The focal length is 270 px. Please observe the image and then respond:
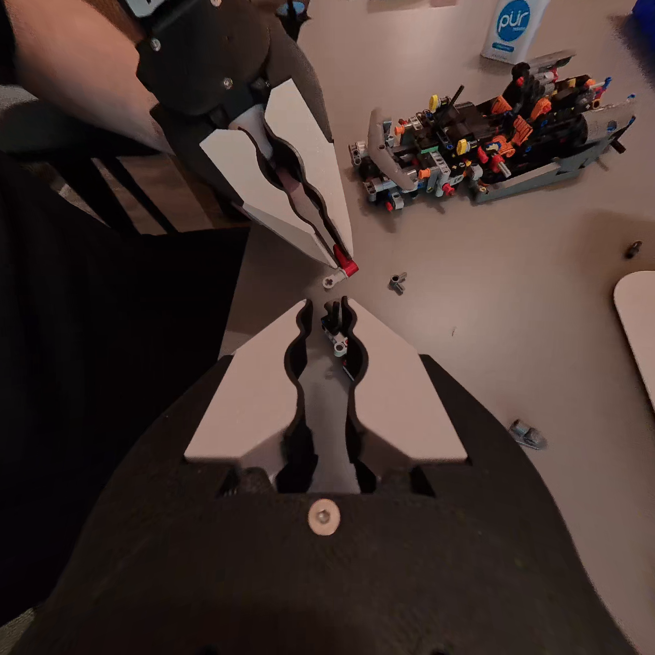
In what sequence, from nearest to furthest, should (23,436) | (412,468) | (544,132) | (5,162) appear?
(412,468) < (23,436) < (5,162) < (544,132)

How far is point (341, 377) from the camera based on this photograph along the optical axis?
20.7cm

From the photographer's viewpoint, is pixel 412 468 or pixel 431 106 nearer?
pixel 412 468

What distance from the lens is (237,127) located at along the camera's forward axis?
17.0 cm

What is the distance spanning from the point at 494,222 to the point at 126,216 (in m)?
0.569

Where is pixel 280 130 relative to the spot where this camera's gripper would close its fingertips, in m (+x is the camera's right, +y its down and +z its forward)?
(-0.027, -0.096, 0.003)

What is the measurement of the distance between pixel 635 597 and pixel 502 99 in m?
0.375

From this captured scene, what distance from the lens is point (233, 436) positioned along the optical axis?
6.7 cm

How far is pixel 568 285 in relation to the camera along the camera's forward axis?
0.219m

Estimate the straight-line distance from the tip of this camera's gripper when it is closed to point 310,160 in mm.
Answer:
81

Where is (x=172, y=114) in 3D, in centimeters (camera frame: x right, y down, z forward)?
(-8.7, -11.9, 15.4)

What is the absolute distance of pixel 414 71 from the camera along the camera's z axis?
0.348 metres

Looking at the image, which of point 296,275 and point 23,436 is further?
point 296,275

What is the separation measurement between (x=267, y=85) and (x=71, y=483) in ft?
0.856

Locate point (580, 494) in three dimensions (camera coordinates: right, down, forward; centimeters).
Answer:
(15.3, 10.1, 16.6)

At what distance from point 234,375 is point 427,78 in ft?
1.438

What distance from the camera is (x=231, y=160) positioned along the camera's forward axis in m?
0.155

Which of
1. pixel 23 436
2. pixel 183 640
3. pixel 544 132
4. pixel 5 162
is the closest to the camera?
pixel 183 640

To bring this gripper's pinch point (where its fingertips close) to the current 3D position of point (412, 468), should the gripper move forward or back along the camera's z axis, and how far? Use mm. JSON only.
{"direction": "back", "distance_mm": 90}

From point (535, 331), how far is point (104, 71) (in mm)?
401

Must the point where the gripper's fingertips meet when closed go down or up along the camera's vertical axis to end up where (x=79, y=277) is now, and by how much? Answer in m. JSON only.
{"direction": "up", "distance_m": 0.020}

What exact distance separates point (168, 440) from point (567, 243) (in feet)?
1.018

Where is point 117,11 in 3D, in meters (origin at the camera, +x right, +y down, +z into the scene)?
(-0.287, -0.431, 0.374)

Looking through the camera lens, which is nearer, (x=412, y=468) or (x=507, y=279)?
(x=412, y=468)

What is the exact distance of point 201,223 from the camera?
130.2 cm

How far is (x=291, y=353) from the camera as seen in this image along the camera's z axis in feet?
0.314

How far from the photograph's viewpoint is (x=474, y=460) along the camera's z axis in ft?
0.207
